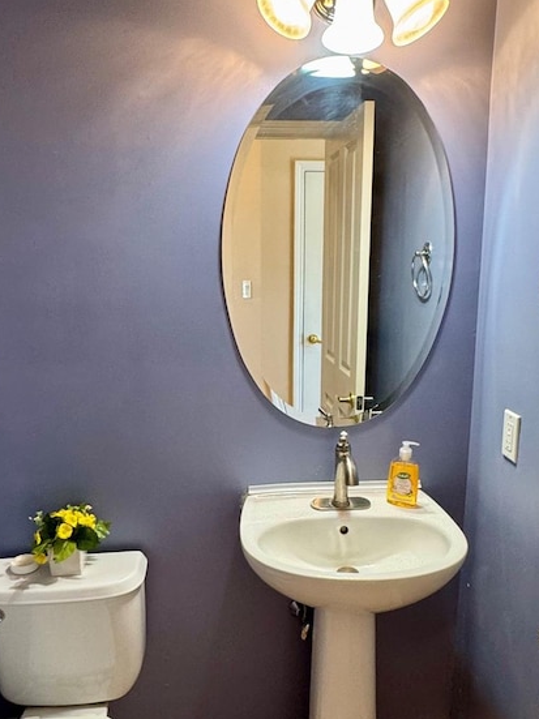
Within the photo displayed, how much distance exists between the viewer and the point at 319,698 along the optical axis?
1.51m

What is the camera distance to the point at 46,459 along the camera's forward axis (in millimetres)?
1554

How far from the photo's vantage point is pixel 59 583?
4.74ft

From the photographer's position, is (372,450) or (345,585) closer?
(345,585)

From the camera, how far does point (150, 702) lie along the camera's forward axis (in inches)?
67.0

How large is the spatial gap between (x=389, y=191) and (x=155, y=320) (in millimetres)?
651

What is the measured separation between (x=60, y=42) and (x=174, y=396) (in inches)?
33.1

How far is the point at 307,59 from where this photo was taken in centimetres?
147

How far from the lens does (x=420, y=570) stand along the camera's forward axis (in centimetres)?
127

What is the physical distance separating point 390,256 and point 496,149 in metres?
0.34

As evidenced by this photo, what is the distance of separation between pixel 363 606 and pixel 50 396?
0.88 m

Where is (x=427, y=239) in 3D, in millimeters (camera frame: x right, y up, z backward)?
(391, 296, -1579)

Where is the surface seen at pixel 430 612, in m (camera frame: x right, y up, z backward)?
(0.45, -0.71, -1.74)

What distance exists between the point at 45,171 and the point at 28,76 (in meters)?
0.20

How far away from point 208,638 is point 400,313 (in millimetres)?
1017

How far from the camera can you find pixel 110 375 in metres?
1.54

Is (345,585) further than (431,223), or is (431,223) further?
(431,223)

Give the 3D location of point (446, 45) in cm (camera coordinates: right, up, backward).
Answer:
(41, 73, -149)

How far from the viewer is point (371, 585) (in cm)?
125

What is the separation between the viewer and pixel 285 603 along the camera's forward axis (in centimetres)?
168
